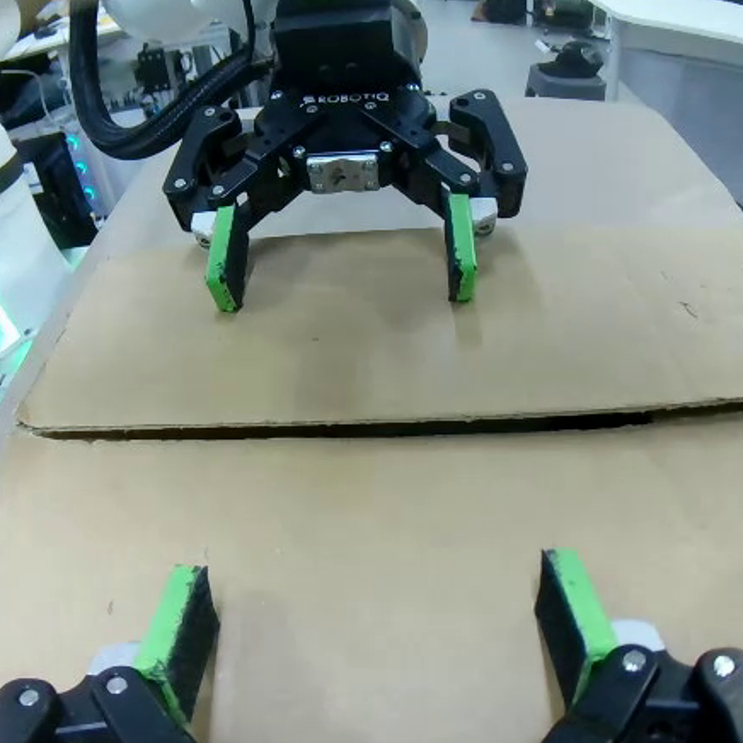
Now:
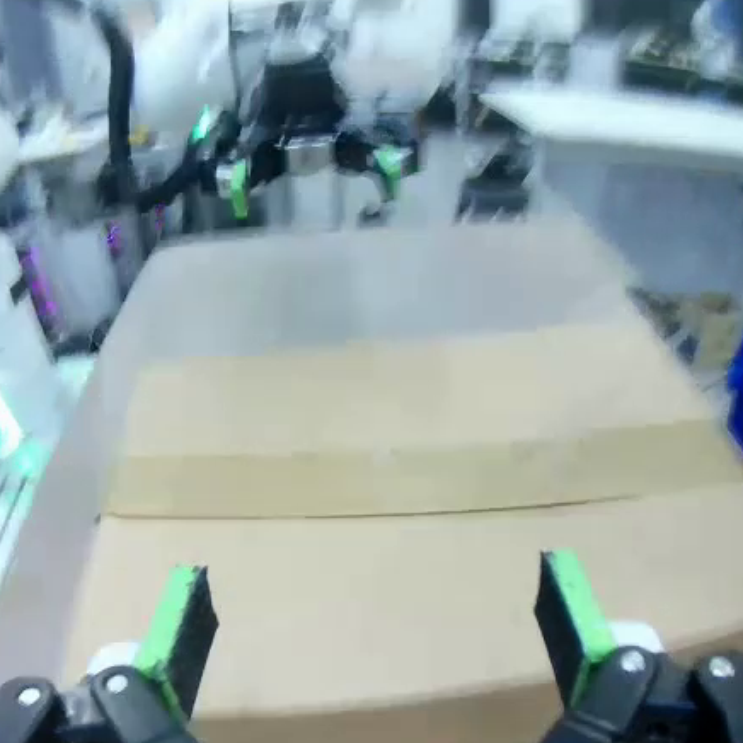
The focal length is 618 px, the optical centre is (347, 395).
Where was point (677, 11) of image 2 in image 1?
out of view
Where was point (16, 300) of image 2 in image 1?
[1, 187]
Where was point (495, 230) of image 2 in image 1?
[568, 109]
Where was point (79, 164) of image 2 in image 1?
[121, 45]
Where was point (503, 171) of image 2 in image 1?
[577, 58]
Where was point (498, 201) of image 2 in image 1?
[571, 90]
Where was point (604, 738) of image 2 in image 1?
on the gripper
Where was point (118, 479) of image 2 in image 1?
[32, 412]
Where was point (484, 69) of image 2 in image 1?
out of view
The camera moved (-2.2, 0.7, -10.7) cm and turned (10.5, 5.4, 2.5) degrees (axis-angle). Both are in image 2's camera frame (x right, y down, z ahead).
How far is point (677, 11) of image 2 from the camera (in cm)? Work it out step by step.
Same point in image 1: out of view, so can't triangulate
Estimated depth ≈ 381.1 cm
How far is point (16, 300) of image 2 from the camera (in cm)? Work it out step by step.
Same point in image 1: (1, 187)
Lens distortion: too large to triangulate
Estimated depth ≈ 63.9 cm
